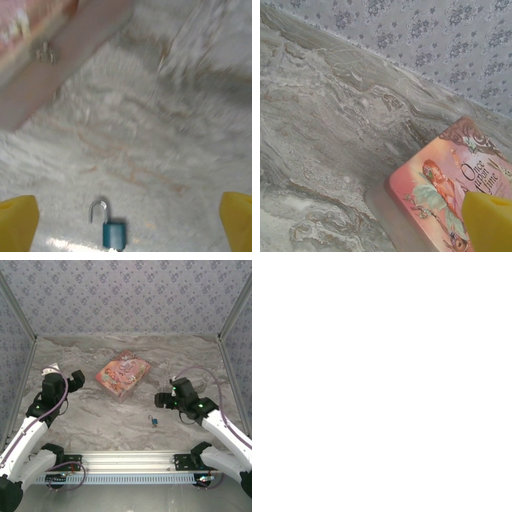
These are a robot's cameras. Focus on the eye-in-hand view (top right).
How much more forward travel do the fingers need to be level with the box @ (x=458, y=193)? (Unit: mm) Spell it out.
one hundred forty-nine millimetres
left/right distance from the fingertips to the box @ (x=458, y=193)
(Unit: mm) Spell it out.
right by one hundred forty millimetres
